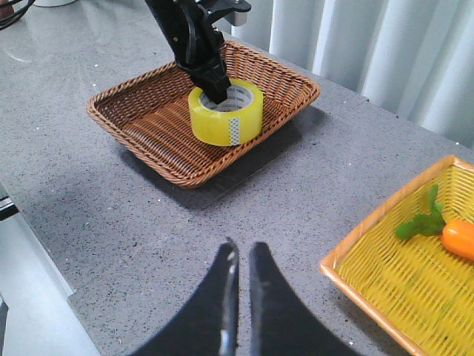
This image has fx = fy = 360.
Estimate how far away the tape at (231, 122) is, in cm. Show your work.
Actual size ≈ 10.9 cm
Edges: (190, 117), (262, 108)
Apparent size = √((262 − 190)² + (117 − 108)²) = 73 px
Distance = focal length × actual size ÷ apparent size = 360 × 10.9 ÷ 73 = 53.8 cm
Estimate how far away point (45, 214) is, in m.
0.508
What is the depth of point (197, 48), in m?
0.478
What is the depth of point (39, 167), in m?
0.577
